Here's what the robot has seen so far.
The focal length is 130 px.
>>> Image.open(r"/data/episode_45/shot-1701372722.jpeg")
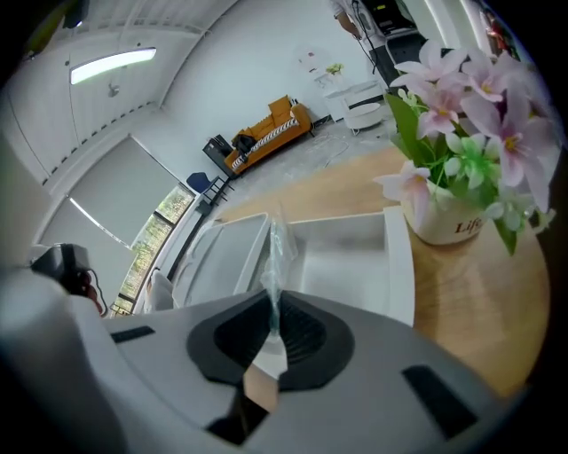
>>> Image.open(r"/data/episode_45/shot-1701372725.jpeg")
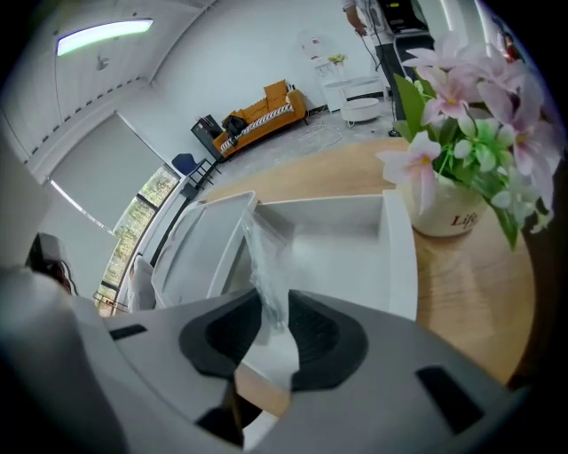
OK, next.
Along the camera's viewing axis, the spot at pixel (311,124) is 172 cm out.
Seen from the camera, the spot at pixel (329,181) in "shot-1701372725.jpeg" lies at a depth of 25 cm.
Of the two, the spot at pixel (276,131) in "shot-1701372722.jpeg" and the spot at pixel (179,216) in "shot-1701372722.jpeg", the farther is the spot at pixel (179,216) in "shot-1701372722.jpeg".
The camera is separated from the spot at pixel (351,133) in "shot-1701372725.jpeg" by 111 cm.
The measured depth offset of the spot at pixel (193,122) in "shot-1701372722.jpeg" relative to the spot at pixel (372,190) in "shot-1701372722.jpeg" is 212 cm.
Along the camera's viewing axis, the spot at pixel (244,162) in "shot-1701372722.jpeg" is 245 cm out.
